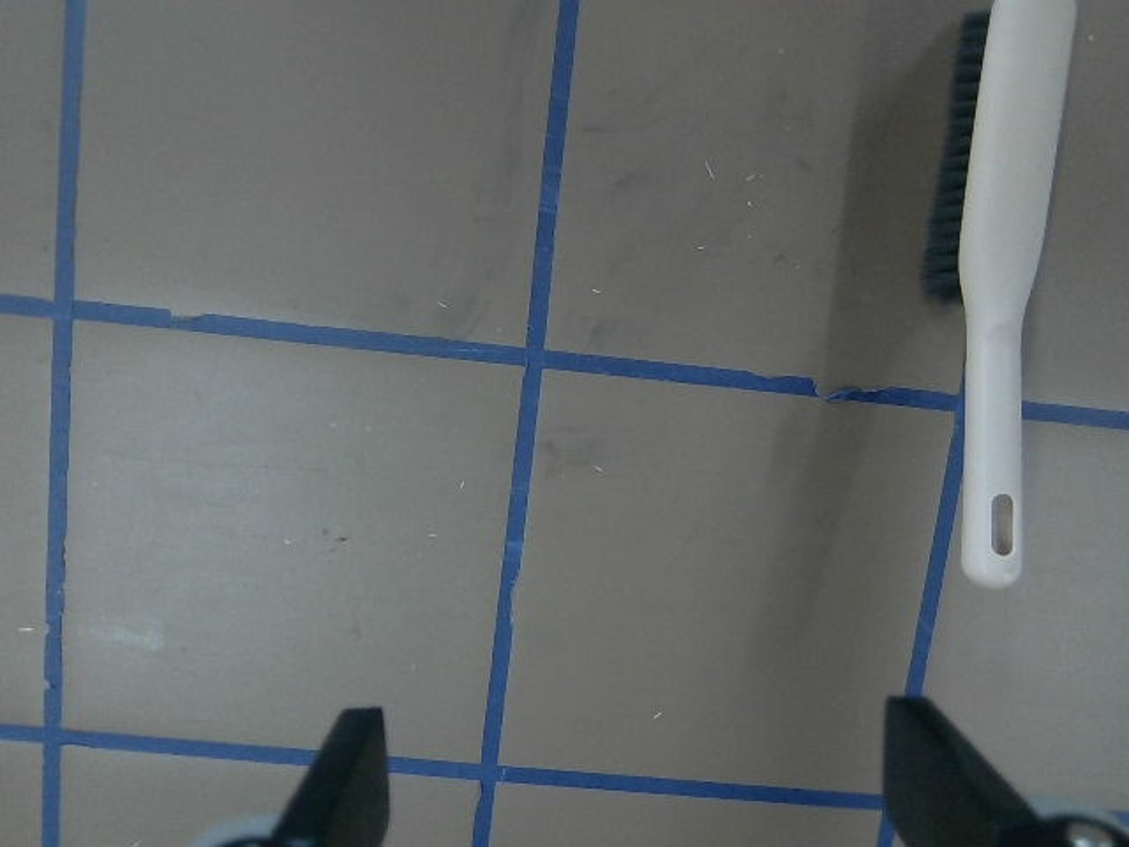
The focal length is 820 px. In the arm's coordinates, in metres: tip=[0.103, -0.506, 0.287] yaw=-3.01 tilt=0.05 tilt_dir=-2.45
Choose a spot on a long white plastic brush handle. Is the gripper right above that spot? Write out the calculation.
Long white plastic brush handle: pixel (1020, 96)
Where the gripper would land: (570, 493)
Gap right in the image ≈ 0.204 m
Gap up in the image ≈ 0.187 m
Image right, in the arm's axes = (cos(yaw), sin(yaw)) = (cos(-3.01), sin(-3.01)) = (-0.991, -0.131)
Image up, in the arm's axes = (-sin(yaw), cos(yaw)) = (0.131, -0.991)
Move = gap right × image right + gap up × image up = 0.204 × (-0.991, -0.131) + 0.187 × (0.131, -0.991) = (-0.178, -0.212) m
New position = tip + move = (0.103, -0.506) + (-0.178, -0.212) = (-0.075, -0.718) m
Distance to move = √((-0.178)² + (-0.212)²) = 0.277 m
Lined up (within 0.02 m)? 0.277 ≥ 0.02, so no
